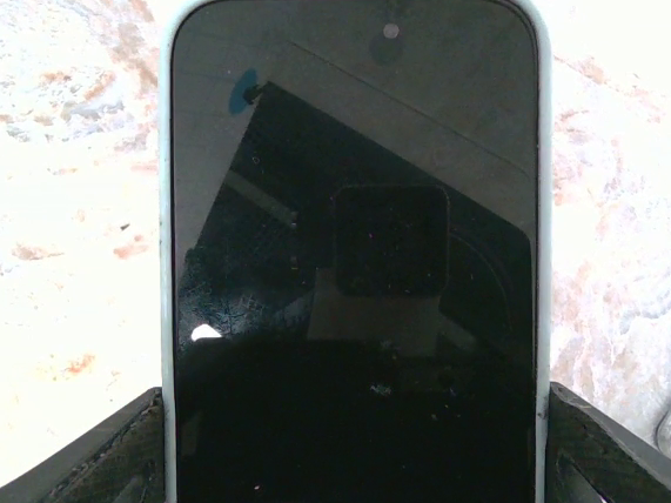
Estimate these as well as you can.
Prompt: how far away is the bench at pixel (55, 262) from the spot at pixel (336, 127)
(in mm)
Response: The segment joining the spot at pixel (336, 127) and the bench at pixel (55, 262) has a length of 205mm.

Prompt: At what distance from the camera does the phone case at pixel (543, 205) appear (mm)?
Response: The phone case at pixel (543, 205) lies at roughly 84mm from the camera.

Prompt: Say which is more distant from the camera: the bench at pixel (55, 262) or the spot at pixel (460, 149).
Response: Between the bench at pixel (55, 262) and the spot at pixel (460, 149), the more distant from the lens is the bench at pixel (55, 262).

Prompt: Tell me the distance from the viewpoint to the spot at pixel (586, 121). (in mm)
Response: Along the camera's viewing axis, the spot at pixel (586, 121) is 357mm out.

